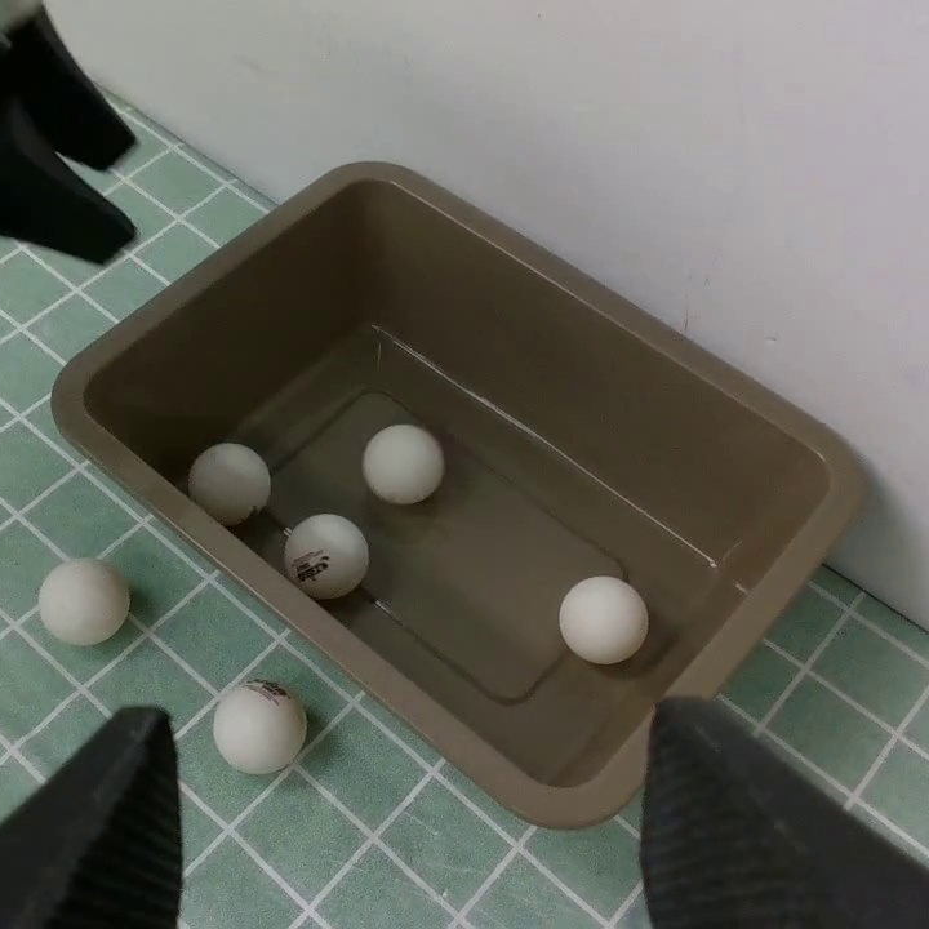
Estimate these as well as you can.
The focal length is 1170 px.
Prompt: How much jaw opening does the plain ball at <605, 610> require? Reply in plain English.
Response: The real width of the plain ball at <605, 610> is roughly 3.9 centimetres.

